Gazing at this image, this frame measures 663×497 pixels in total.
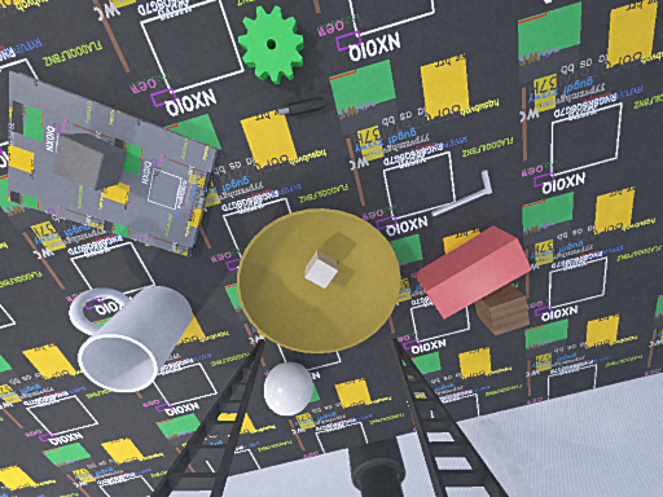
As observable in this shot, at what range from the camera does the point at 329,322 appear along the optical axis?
0.37m

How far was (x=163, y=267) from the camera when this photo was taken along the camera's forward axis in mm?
347

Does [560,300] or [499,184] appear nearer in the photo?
[499,184]

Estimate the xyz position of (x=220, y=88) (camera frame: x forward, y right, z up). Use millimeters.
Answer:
(283, -105, 152)

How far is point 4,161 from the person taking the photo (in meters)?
0.29

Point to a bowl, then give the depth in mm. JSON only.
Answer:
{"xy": [306, 303], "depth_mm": 371}

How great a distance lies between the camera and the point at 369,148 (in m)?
0.31

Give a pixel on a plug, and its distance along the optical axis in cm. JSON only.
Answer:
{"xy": [303, 106], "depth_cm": 28.2}

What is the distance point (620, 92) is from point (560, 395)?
0.42 meters

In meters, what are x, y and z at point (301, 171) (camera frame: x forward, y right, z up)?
(0.315, -0.032, 0.082)

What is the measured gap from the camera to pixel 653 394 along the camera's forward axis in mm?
1481

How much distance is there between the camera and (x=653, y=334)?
428 millimetres

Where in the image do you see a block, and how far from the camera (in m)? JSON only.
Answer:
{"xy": [321, 269], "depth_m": 0.326}

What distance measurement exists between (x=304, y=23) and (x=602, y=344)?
1.844 feet

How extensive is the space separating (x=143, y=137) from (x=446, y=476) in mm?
341

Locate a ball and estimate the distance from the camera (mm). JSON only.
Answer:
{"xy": [288, 388], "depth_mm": 356}

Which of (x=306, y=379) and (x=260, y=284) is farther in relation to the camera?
(x=306, y=379)

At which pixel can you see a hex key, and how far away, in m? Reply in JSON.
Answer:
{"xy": [468, 198], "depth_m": 0.331}

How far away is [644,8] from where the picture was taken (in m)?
0.28

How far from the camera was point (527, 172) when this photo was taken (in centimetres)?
33.0

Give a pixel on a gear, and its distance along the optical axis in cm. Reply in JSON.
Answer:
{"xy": [267, 36], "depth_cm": 25.1}

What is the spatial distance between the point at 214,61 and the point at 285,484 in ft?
6.35

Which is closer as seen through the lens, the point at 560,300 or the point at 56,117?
the point at 56,117
